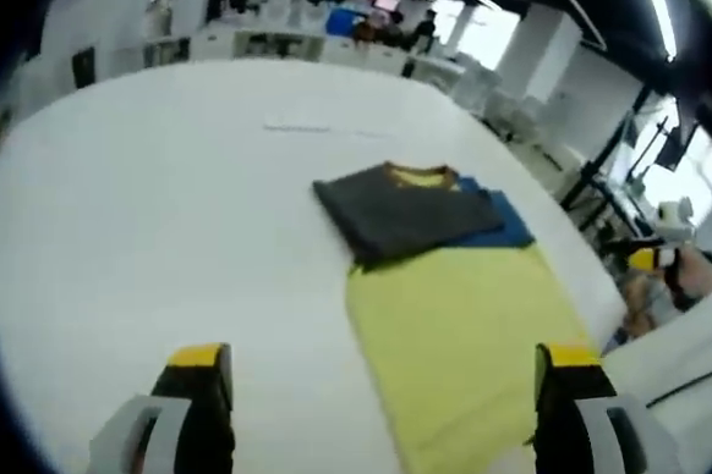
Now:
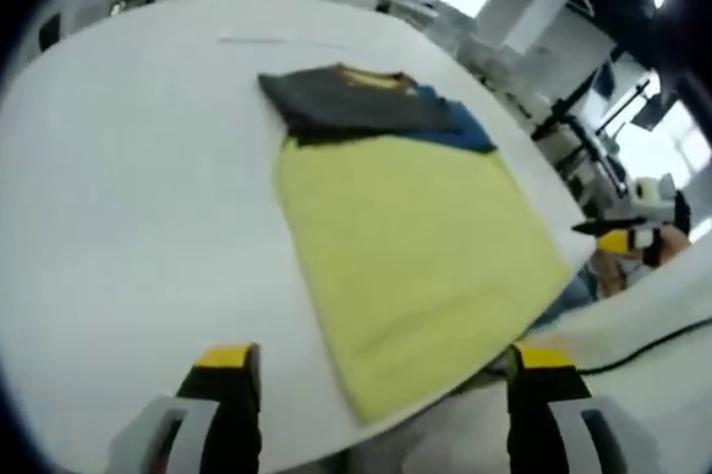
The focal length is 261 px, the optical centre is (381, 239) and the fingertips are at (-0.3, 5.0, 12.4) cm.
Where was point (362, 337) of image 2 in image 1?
[425, 439]
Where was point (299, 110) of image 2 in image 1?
[361, 234]
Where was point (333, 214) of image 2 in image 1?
[399, 341]
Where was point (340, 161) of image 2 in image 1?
[401, 285]
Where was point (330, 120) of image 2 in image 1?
[391, 243]
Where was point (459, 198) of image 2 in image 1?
[502, 305]
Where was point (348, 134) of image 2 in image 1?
[405, 254]
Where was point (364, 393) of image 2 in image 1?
out of view
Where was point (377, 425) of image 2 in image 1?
out of view
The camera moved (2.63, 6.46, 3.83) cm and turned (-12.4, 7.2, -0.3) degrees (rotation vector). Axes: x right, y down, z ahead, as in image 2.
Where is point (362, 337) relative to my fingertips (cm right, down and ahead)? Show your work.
Same point in image 1: (425, 439)
Lens distortion: too large to triangulate
Depth by eye: about 17.0 cm
Right of the camera: about -1.3 cm
Down from the camera: about 6.8 cm
From the fingertips = (right, down, depth) - fingertips = (-1.3, 6.8, 17.0) - (-0.3, 5.0, 12.4) = (-1.0, 1.8, 4.6) cm
Would the fingertips close on that exact spot? no
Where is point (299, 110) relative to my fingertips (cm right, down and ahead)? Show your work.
Same point in image 1: (361, 234)
Lens distortion: too large to triangulate
Depth by eye: about 22.7 cm
Right of the camera: about -8.2 cm
Down from the camera: about -12.8 cm
From the fingertips = (right, down, depth) - fingertips = (-8.2, -12.8, 22.7) - (-0.3, 5.0, 12.4) = (-7.9, -17.8, 10.3) cm
Would the fingertips close on that exact spot? no
